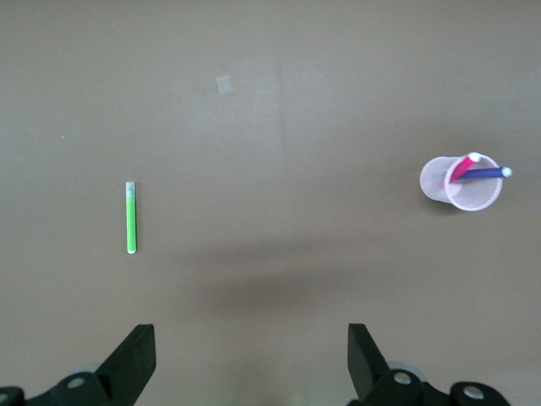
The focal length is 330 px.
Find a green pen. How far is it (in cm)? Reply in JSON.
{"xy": [132, 218], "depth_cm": 60.2}
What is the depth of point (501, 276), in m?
0.64
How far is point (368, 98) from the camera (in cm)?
58.9
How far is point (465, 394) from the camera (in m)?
0.09
